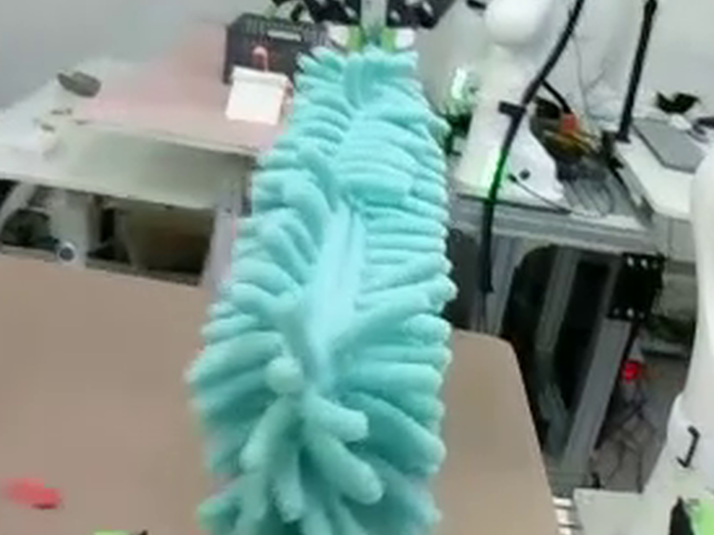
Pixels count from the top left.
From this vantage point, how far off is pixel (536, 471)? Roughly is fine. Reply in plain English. Pixel (536, 471) is at a depth of 70 centimeters.
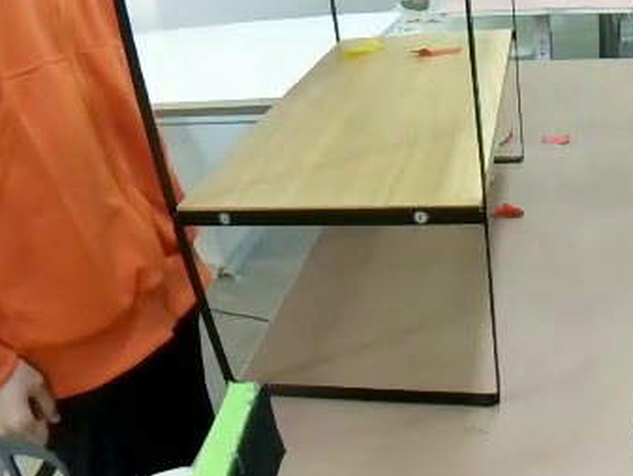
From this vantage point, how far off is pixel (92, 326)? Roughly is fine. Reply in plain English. Pixel (92, 326) is at a depth of 64 centimeters.
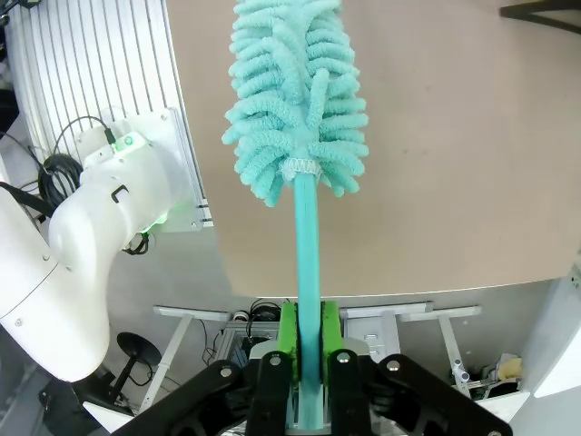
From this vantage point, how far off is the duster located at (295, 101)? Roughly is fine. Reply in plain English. The duster located at (295, 101) is at a depth of 13 centimeters.
